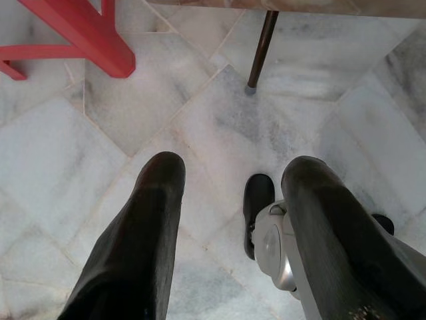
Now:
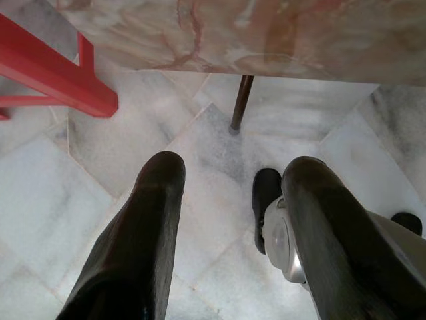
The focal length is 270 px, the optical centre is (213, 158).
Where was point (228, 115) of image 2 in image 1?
[244, 75]
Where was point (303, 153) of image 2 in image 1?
[317, 113]
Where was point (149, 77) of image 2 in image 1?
[166, 39]
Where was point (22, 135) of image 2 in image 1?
[38, 94]
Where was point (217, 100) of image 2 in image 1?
[234, 61]
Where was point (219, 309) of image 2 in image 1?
[232, 269]
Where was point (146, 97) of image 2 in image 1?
[162, 58]
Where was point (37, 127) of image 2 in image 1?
[54, 87]
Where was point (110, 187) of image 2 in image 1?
[125, 146]
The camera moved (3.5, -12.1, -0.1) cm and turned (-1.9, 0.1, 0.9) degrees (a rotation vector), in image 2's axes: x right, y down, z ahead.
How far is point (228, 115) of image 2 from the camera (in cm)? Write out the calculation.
In image 1: (244, 75)
Lens distortion: small
With the camera's turn undone = (244, 75) rotated by (1.9, -0.1, -0.9) degrees = (242, 65)
Parallax in y = 65 - 115 = -50 px
Pixels from centre = 65 - 158 = -93 px
Depth = (focal length * move down - pixels from centre * move ahead) / parallax = (270 * (-12.1) - (-93) * (-0.1)) / (-50) = (-3267 - 9.3) / (-50) = -3276.3 / (-50) = 65.5 cm
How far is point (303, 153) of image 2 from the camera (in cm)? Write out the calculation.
In image 1: (317, 113)
Lens distortion: small
With the camera's turn undone = (317, 113) rotated by (1.9, -0.1, -0.9) degrees = (316, 102)
Parallax in y = 102 - 153 = -51 px
Pixels from centre = 102 - 158 = -56 px
Depth = (focal length * move down - pixels from centre * move ahead) / parallax = (270 * (-12.1) - (-56) * (-0.1)) / (-51) = (-3267 - 5.6) / (-51) = -3272.6 / (-51) = 64.2 cm
